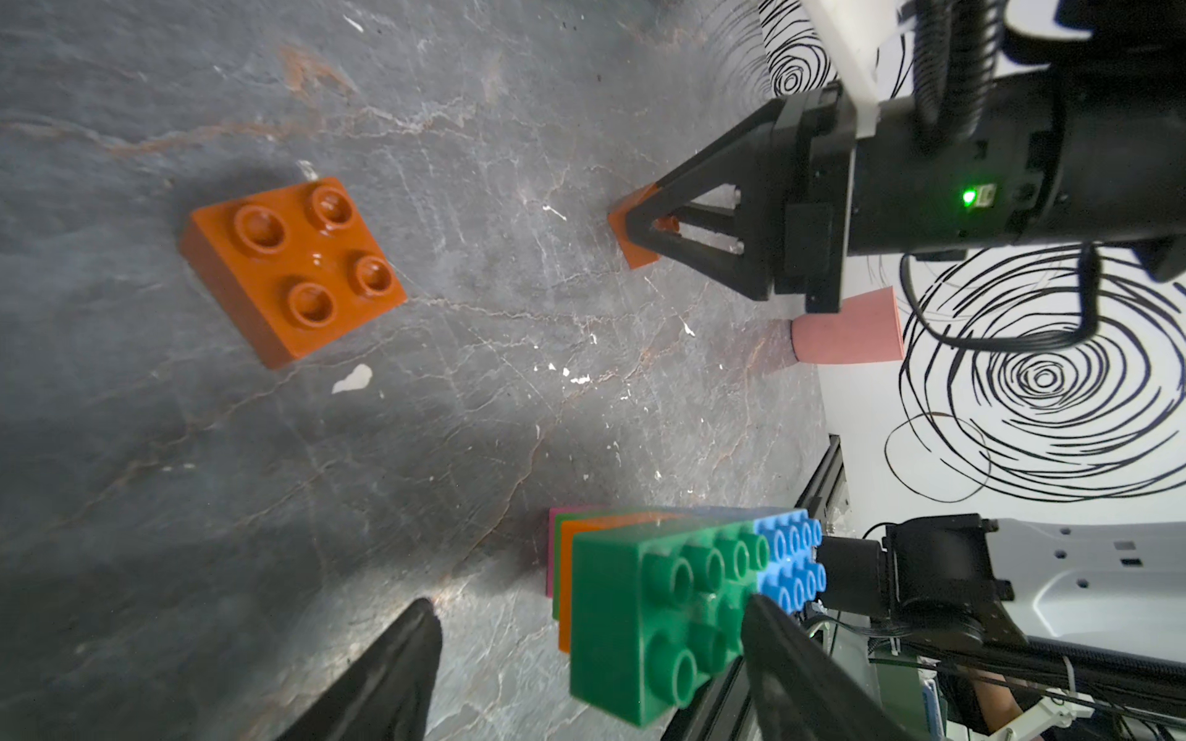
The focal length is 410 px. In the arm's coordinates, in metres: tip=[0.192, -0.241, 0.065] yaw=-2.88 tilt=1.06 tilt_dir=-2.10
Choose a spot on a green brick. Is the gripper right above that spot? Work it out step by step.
Green brick: at (661, 598)
Where the gripper would land: (588, 609)
Error right in the image ~ 0.002 m
Error up in the image ~ 0.005 m
Image right, in the arm's axes = (cos(yaw), sin(yaw)) = (cos(-2.88), sin(-2.88)) = (-0.966, -0.259)
Image up, in the arm's axes = (-sin(yaw), cos(yaw)) = (0.259, -0.966)
Move = error right * image right + error up * image up = 0.002 * (-0.966, -0.259) + 0.005 * (0.259, -0.966) = (-0.001, -0.005) m
Target = tip + move = (0.192, -0.241) + (-0.001, -0.005) = (0.191, -0.246) m
Distance to move = sqrt((-0.001)**2 + (-0.005)**2) = 0.005 m
Lined up (within 0.02 m)? 0.005 < 0.02, so yes
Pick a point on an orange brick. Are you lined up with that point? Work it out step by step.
Orange brick: at (281, 251)
Where the gripper would land: (588, 609)
Error right in the image ~ -0.058 m
Error up in the image ~ 0.071 m
Image right, in the arm's axes = (cos(yaw), sin(yaw)) = (cos(-2.88), sin(-2.88)) = (-0.966, -0.259)
Image up, in the arm's axes = (-sin(yaw), cos(yaw)) = (0.259, -0.966)
Move = error right * image right + error up * image up = -0.058 * (-0.966, -0.259) + 0.071 * (0.259, -0.966) = (0.074, -0.054) m
Target = tip + move = (0.192, -0.241) + (0.074, -0.054) = (0.266, -0.295) m
Distance to move = sqrt(0.074**2 + (-0.054)**2) = 0.092 m
Lined up (within 0.02 m)? 0.092 >= 0.02, so no
